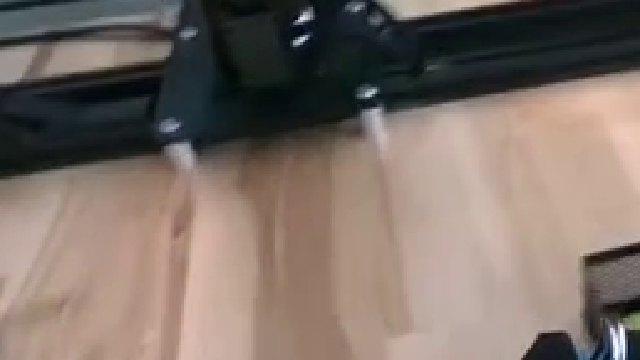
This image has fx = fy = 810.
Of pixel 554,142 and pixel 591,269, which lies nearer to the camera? pixel 591,269
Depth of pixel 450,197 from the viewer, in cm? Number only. 40.5
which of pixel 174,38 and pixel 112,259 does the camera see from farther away pixel 174,38
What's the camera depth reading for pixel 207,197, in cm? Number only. 44.7
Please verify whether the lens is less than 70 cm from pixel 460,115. yes
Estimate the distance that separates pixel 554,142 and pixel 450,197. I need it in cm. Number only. 6.8
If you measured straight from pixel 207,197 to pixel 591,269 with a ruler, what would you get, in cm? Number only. 21.8
